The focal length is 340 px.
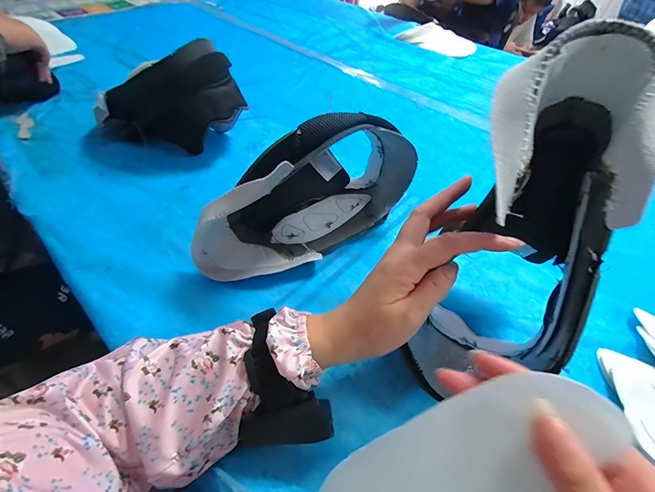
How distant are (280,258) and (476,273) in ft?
0.793

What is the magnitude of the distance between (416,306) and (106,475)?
247mm

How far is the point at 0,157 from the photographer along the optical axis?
0.532 metres

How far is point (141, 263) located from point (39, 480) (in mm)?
237

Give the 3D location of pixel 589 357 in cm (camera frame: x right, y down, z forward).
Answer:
(27.3, 11.6, 35.2)

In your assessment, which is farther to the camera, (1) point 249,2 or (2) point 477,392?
(1) point 249,2

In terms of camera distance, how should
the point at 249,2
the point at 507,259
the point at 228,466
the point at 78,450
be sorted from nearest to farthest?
the point at 78,450 → the point at 228,466 → the point at 507,259 → the point at 249,2

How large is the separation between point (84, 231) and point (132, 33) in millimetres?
807

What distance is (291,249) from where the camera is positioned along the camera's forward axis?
0.418 m

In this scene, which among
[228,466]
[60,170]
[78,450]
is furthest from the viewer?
[60,170]

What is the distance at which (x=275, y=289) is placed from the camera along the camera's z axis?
38.6 centimetres

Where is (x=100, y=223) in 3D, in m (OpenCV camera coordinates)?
(-0.303, -0.030, 0.449)

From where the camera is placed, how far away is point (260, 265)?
1.326 feet

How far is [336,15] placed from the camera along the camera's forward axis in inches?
43.99

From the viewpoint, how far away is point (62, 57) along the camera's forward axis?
0.836 metres

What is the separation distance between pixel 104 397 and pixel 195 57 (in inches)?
17.49

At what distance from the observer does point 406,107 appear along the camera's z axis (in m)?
0.695

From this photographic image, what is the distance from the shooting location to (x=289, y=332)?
0.833 ft

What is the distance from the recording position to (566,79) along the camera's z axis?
237 mm

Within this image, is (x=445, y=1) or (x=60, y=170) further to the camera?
(x=445, y=1)

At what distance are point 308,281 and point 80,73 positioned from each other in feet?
2.811

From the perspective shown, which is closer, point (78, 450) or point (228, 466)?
point (78, 450)

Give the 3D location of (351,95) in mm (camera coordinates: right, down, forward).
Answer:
(51, -320, 716)
